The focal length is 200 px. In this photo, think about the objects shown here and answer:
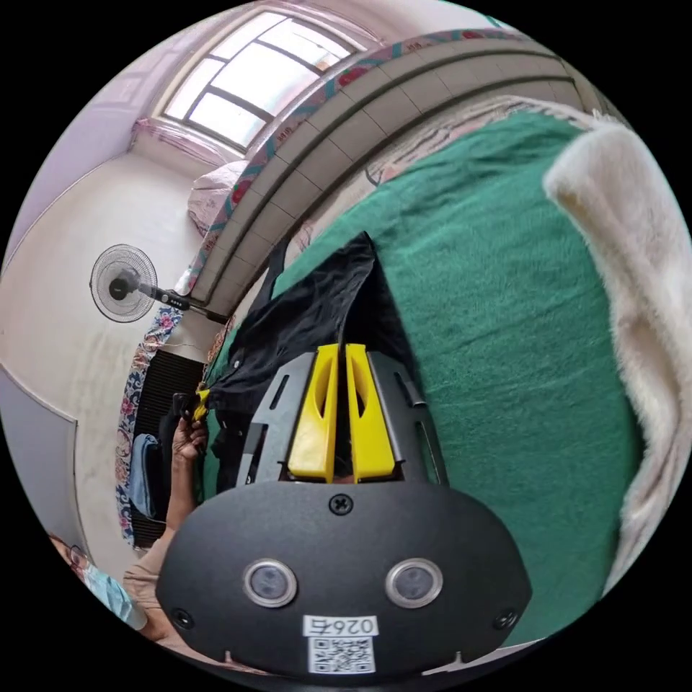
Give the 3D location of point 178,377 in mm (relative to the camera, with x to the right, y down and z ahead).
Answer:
(-1246, 194, 1170)

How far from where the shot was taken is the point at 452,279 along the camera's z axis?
0.205 metres

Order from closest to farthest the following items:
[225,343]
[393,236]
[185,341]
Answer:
[393,236]
[225,343]
[185,341]

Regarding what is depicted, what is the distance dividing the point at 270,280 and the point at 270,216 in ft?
2.233

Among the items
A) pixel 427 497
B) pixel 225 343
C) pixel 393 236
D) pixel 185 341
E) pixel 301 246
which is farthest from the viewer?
pixel 185 341

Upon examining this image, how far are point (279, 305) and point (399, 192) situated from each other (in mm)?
338

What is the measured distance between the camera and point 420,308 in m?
0.225

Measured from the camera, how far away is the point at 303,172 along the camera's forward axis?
0.815 meters

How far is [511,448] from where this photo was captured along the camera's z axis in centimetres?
12.3

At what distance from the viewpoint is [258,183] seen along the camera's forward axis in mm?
820

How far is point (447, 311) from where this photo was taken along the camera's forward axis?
200mm

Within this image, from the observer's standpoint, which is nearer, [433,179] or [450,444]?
[450,444]

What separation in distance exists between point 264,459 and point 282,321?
0.396 metres

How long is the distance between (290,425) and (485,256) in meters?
0.244

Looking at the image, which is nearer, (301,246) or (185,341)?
(301,246)

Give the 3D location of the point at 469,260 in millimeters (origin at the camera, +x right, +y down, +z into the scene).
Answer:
(138, -103, 194)

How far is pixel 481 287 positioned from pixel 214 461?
3.117 feet

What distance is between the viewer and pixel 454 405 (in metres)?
0.170

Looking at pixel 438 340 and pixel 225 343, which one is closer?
pixel 438 340

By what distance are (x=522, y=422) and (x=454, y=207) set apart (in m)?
0.281

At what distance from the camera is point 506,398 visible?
139 millimetres

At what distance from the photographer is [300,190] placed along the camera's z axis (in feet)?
2.970

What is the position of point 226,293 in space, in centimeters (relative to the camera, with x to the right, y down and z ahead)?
(-100.5, -46.9, 146.1)
